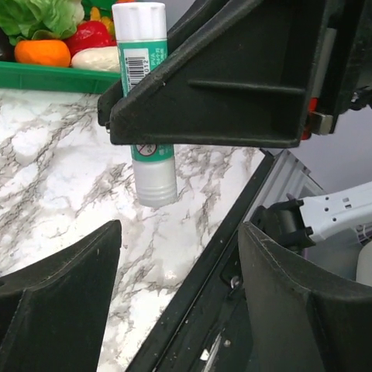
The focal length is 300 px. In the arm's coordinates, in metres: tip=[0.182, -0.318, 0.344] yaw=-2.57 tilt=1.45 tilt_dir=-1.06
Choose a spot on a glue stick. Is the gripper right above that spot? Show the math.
Glue stick: at (142, 58)
Going straight down, the gripper lands at: (74, 323)
Error right in the image ≈ -0.040 m (measured in the arm's xy plane; from this camera angle, the point appears right of the landing spot)
Error up in the image ≈ 0.038 m
Image right, in the arm's axes = (cos(yaw), sin(yaw)) = (cos(-2.57), sin(-2.57)) = (-0.841, -0.541)
Image up, in the arm's axes = (-sin(yaw), cos(yaw)) = (0.541, -0.841)
Move = error right × image right + error up × image up = -0.040 × (-0.841, -0.541) + 0.038 × (0.541, -0.841) = (0.054, -0.010) m
Goal = tip + move = (0.182, -0.318) + (0.054, -0.010) = (0.236, -0.328) m
Length of the move = √(0.054² + (-0.010)²) = 0.055 m
Lined up (within 0.02 m)? 0.055 ≥ 0.02, so no
